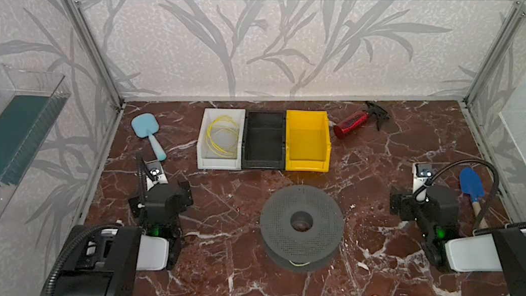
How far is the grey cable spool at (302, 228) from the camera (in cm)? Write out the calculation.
Edge pixels: (302, 184), (302, 273)
Actual size ≈ 21.1 cm
Size in the image = 273 − 184 = 89 px
Focal length ≈ 370 px
Distance from the camera = focal length × actual size / size in the image = 370 × 21.1 / 89 = 87.7 cm
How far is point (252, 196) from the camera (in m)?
1.009
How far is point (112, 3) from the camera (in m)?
1.006
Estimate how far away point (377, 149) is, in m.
1.119
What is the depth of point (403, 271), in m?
0.882
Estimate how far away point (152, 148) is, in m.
1.091
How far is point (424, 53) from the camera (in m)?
1.154
